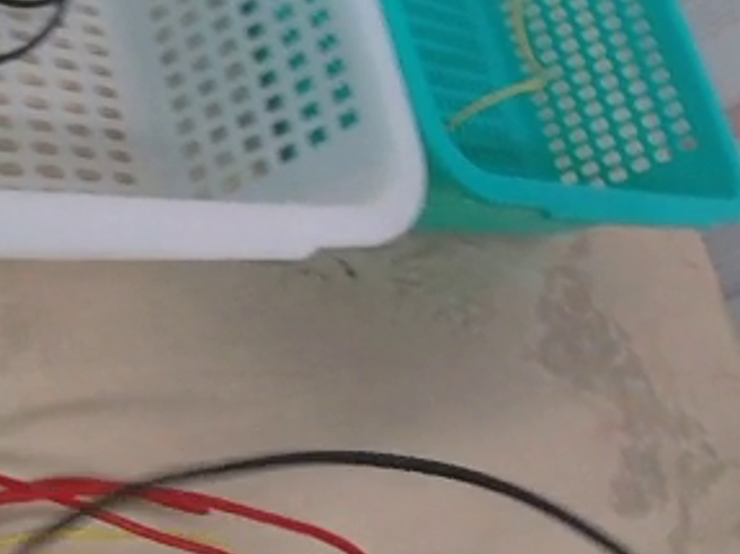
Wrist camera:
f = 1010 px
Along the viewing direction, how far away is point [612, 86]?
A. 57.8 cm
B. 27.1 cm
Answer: A
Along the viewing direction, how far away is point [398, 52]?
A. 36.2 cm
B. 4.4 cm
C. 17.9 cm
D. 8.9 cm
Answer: A
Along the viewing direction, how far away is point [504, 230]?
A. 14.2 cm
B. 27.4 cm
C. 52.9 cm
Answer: C
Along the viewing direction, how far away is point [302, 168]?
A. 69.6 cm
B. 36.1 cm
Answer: B
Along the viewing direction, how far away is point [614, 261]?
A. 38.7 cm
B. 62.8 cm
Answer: B
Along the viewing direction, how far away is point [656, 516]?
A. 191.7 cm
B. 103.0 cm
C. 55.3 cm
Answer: C
